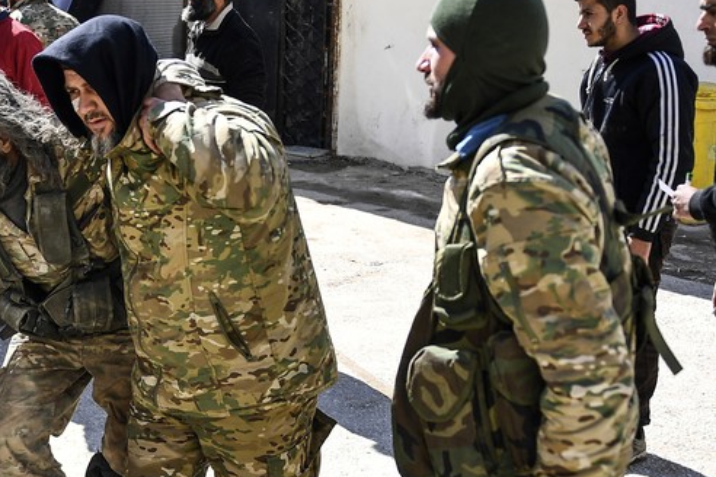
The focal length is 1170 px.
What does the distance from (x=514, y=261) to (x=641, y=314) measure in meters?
0.44

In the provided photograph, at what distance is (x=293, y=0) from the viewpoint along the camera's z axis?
1267cm

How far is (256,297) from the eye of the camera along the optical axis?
2.77m

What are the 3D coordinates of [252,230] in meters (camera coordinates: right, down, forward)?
(-0.25, -0.02, 2.74)

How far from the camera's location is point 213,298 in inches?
108

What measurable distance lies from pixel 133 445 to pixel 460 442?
102cm

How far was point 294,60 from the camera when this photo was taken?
42.0 ft

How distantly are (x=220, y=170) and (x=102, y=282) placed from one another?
75cm

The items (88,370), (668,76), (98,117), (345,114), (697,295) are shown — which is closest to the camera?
(98,117)

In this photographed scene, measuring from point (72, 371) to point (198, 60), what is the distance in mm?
2469

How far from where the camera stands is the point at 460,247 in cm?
219

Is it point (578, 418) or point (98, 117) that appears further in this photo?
point (98, 117)

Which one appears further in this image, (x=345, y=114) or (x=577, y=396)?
(x=345, y=114)

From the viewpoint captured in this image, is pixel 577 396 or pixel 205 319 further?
pixel 205 319

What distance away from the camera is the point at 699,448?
482cm

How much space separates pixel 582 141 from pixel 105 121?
3.61 ft

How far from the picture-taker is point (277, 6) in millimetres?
12738

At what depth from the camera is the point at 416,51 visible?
37.0ft

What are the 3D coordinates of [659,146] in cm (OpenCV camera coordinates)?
(106, -32, 428)

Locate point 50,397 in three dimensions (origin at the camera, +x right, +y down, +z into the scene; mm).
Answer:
(-861, 446, 3212)

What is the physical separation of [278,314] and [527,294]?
0.88m

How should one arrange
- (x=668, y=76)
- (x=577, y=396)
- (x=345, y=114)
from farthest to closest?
1. (x=345, y=114)
2. (x=668, y=76)
3. (x=577, y=396)

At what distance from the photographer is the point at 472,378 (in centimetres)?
223
